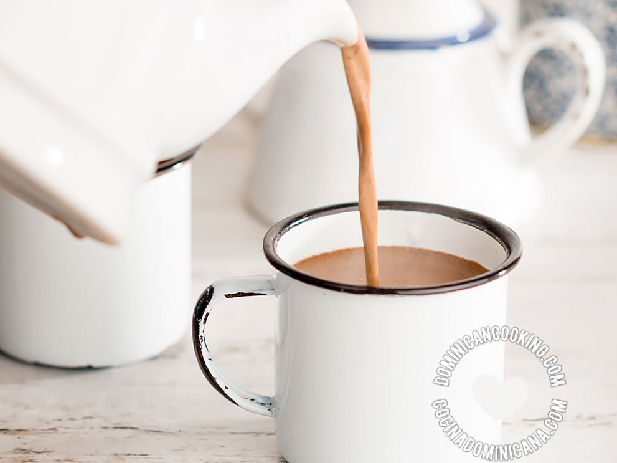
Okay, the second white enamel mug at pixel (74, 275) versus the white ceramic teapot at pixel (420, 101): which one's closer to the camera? The closer one is the second white enamel mug.
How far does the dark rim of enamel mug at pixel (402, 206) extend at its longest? About 8.2 cm, I think.
